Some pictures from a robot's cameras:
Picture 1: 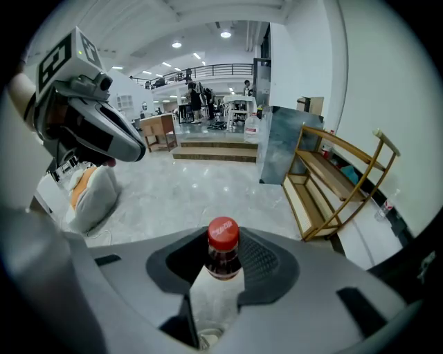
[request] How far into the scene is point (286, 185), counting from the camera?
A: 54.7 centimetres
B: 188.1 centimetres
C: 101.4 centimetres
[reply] C
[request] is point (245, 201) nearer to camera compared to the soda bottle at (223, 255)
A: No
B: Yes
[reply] A
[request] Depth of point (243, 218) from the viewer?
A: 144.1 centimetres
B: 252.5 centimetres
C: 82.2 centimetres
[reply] C
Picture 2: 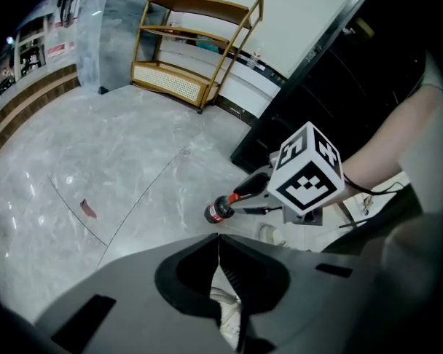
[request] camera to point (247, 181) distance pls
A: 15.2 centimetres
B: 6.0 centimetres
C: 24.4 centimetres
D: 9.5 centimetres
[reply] C
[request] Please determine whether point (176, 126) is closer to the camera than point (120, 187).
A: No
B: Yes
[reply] A
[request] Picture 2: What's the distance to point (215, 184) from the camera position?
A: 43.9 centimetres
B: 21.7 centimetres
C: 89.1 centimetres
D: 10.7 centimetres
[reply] A
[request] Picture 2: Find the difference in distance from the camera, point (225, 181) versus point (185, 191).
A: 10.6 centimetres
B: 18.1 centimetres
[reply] A
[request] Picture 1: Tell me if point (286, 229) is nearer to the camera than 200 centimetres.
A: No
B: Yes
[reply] B
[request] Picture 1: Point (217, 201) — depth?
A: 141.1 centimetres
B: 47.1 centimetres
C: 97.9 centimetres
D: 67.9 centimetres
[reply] C
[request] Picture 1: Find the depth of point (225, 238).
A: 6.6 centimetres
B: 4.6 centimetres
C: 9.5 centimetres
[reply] C
